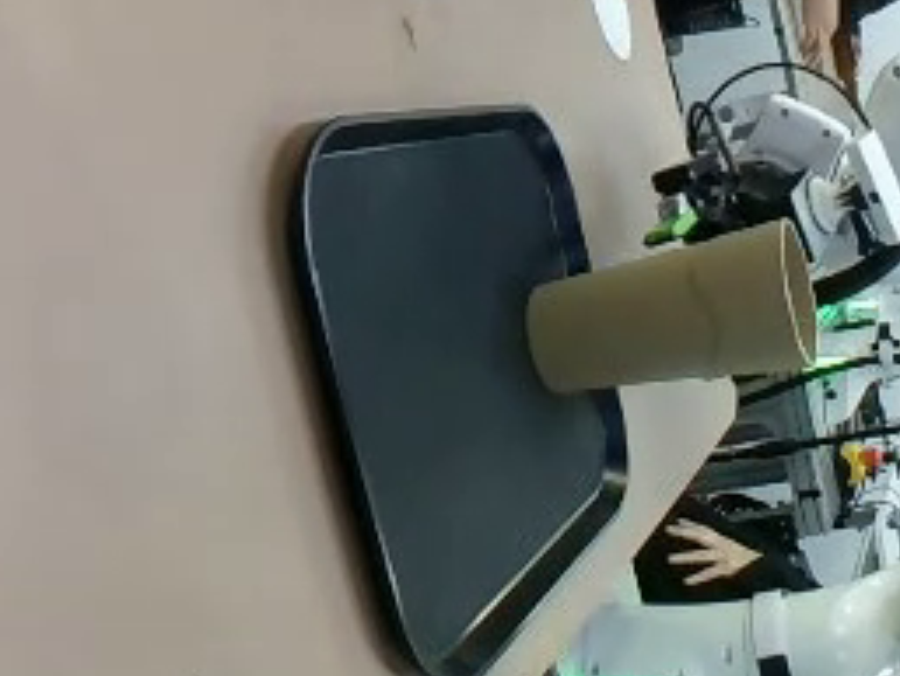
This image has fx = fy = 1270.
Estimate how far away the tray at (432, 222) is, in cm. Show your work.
Real span: about 26.1 cm
Edges: (407, 118), (525, 616)
Span in the image = sqrt((525 - 407)^2 + (616 - 118)^2) = 512 px
Depth = focal length * real span / span in the image = 1270 * 26.1 / 512 = 64.7 cm
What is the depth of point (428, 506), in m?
0.582
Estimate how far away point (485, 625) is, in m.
0.603
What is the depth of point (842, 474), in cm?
271.7
